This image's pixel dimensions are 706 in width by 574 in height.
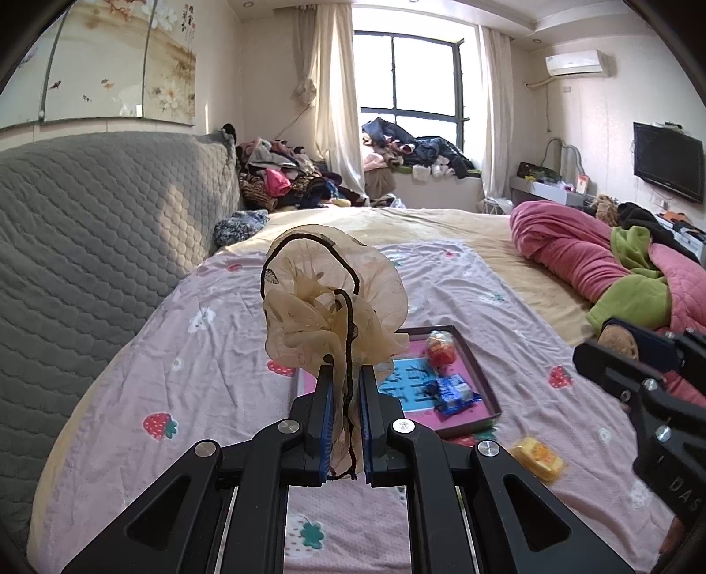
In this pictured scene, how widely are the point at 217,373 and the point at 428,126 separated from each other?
361.9 centimetres

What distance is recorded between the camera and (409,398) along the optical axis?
40.8cm

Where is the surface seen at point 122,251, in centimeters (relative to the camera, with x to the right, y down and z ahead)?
(-63.2, -14.1, 55.5)

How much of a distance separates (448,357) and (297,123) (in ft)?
8.446

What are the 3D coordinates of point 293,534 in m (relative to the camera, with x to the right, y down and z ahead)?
(-0.063, 0.266, 0.224)

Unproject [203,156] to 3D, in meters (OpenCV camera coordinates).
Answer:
(-0.746, -0.750, 1.105)

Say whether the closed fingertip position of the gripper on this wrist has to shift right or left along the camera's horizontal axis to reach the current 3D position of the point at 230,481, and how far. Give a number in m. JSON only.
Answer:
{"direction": "left", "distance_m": 0.035}

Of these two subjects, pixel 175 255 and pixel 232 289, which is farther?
pixel 175 255

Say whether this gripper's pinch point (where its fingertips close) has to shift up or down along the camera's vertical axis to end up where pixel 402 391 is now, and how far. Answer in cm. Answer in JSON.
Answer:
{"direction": "down", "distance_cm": 11.0}

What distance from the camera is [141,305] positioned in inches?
24.48

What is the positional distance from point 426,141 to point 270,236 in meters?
2.411

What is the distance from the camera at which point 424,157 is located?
2550mm

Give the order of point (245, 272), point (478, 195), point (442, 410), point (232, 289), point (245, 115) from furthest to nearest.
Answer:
point (478, 195)
point (245, 115)
point (245, 272)
point (232, 289)
point (442, 410)

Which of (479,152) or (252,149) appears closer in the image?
(252,149)

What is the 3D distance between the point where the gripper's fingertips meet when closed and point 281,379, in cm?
35.6

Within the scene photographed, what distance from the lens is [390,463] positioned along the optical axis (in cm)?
6.9

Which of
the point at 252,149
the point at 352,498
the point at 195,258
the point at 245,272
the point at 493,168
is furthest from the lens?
the point at 493,168

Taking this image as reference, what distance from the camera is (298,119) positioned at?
7.033ft

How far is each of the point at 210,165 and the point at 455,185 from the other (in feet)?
8.141

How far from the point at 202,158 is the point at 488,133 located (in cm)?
271.2

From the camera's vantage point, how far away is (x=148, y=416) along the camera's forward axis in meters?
0.339

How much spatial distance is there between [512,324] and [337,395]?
1.925 ft

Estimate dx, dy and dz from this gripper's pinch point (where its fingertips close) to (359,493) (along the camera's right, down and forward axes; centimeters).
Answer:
(1.4, 20.2, 14.8)

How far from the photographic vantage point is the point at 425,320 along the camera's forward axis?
0.574 metres

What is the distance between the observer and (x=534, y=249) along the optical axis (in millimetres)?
815

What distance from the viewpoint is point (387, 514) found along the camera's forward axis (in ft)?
0.814

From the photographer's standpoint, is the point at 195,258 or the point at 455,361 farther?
the point at 195,258
